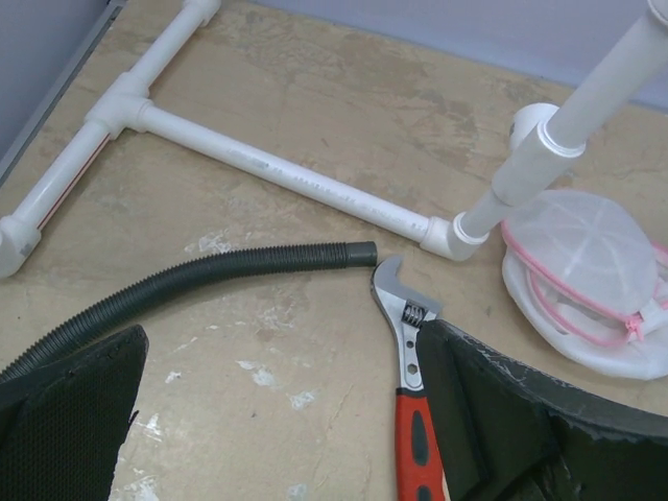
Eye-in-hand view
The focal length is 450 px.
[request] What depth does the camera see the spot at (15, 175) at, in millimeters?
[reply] 413 mm
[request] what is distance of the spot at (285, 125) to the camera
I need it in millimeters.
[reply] 484 mm
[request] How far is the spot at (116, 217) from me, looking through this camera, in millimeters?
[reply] 407 mm
